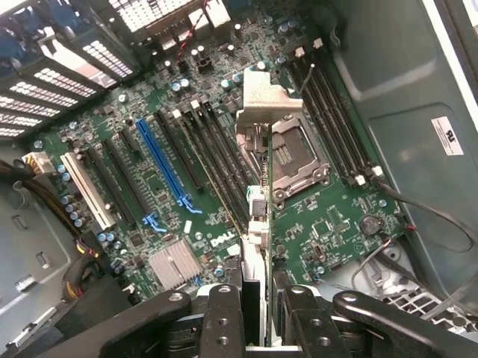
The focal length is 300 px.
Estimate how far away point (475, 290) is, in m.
0.27
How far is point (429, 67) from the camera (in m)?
0.20
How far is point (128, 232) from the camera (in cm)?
31.6
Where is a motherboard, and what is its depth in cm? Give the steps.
Location: (157, 171)
Edges: (102, 248), (350, 100)
Apparent span = sqrt((350 - 102)**2 + (248 - 100)**2) = 289 px
Actual span ~ 30.6 cm
Distance from the camera = focal length * actual span / apparent span = 300 * 30.6 / 289 = 31.8 cm
